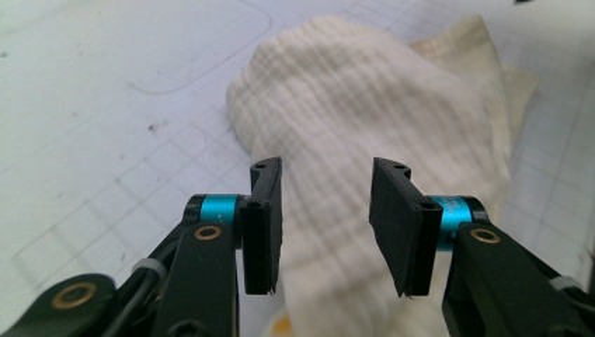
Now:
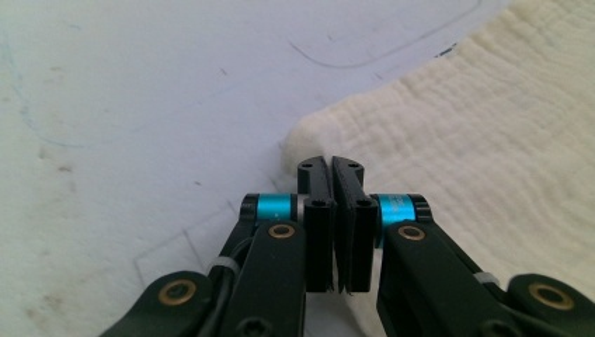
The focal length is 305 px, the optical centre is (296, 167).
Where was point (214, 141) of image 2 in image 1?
[70, 164]
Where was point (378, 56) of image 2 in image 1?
[194, 79]
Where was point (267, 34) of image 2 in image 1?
[108, 79]
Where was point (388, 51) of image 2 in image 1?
[202, 73]
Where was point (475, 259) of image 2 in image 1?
hidden
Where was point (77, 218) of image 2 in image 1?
out of view
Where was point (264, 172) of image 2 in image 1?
[111, 176]
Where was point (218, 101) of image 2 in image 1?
[71, 136]
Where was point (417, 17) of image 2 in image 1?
[224, 45]
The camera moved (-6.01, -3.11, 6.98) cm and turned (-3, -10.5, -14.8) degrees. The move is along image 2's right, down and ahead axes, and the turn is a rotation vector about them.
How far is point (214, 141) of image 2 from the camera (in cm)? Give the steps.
Match in image 1: (70, 164)
Lens distortion: small
Corrected for the turn = (70, 164) rotated by (3, 10.5, 14.8) degrees = (155, 104)
Parallax in x = 155 - 214 = -59 px
Pixels from centre = 155 - 296 = -141 px
Depth = (focal length * move right - pixels from centre * move ahead) / parallax = (305 * (-6.01) - (-141) * 6.98) / (-59) = (-1833.05 - (-984.18)) / (-59) = -848.87 / (-59) = 14.4 cm
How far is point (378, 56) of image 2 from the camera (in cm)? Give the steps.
Match in image 1: (194, 79)
Lens distortion: small
Corrected for the turn = (194, 79) rotated by (3, 10.5, 14.8) degrees = (278, 49)
Parallax in x = 278 - 378 = -100 px
Pixels from centre = 278 - 296 = -18 px
Depth = (focal length * move right - pixels from centre * move ahead) / parallax = (305 * (-6.01) - (-18) * 6.98) / (-100) = (-1833.05 - (-125.64)) / (-100) = -1707.41 / (-100) = 17.1 cm
